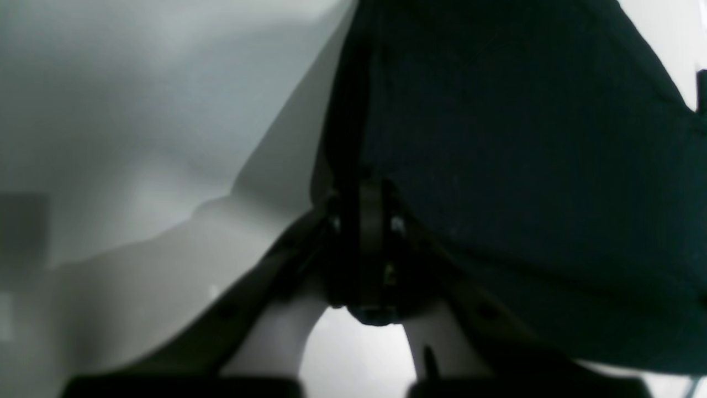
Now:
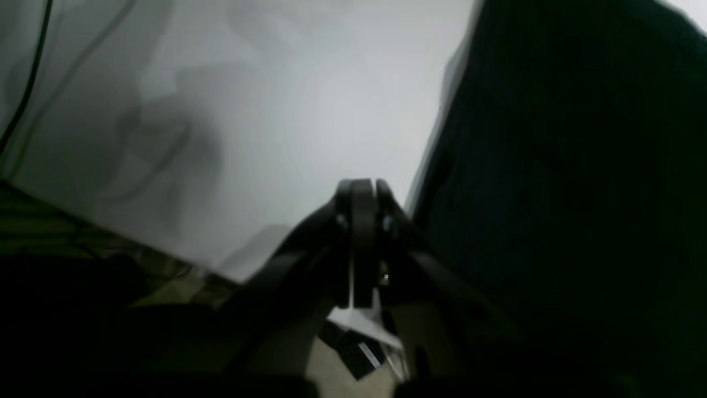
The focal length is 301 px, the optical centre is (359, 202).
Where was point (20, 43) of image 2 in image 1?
out of view
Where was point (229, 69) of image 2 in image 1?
out of view
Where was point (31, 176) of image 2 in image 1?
out of view
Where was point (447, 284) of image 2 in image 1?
on the gripper
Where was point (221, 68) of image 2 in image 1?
out of view
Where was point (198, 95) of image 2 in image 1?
out of view
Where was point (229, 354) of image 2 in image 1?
on the gripper
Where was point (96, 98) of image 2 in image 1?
out of view
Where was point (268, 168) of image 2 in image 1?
out of view
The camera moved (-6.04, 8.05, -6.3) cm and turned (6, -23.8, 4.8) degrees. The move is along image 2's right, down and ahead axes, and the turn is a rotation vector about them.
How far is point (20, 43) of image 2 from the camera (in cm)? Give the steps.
In image 1: out of view, so can't triangulate
Depth by eye ≈ 23.2 cm
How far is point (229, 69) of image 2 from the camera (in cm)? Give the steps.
In image 1: out of view, so can't triangulate
Depth by eye ≈ 22.5 cm
